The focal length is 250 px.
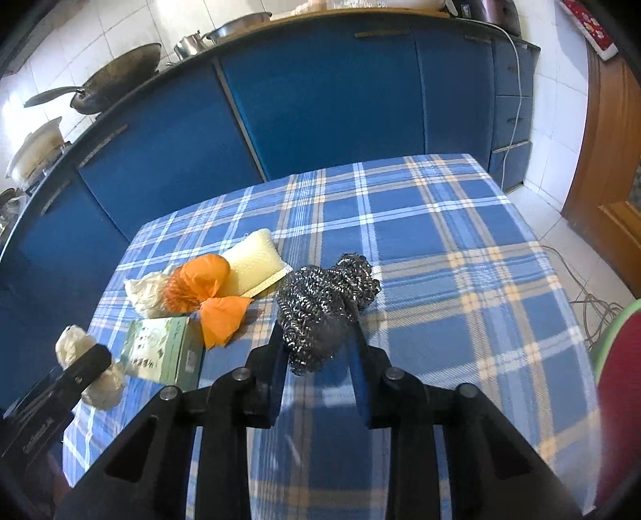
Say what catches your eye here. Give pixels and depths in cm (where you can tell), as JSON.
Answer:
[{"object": "pale yellow sponge", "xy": [252, 266], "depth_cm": 19.3}, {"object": "flat green printed carton", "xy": [162, 352], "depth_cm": 15.4}, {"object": "grey steel-wool scourer", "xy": [327, 308], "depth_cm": 10.9}, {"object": "orange mesh bag", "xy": [208, 296]}]

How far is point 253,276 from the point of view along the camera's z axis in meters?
0.191

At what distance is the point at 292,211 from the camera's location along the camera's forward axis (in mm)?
264

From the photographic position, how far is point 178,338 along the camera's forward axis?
0.516 ft

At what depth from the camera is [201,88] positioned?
0.343 meters

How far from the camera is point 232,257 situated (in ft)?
0.665

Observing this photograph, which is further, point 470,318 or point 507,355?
point 470,318

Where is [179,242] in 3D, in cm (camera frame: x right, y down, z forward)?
(-18.8, -3.1, 29.6)

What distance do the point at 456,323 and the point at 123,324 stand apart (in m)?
0.342

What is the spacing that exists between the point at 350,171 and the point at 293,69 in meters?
0.305

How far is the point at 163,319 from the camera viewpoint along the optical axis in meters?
0.174

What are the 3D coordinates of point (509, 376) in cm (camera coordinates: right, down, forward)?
(11.7, 6.8, 10.4)

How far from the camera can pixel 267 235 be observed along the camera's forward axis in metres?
0.213

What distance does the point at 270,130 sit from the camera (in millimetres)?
458

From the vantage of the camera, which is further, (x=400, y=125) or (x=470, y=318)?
(x=400, y=125)

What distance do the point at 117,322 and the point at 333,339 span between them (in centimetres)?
29.8

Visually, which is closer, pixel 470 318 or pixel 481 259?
pixel 470 318

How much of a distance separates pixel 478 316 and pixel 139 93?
597mm
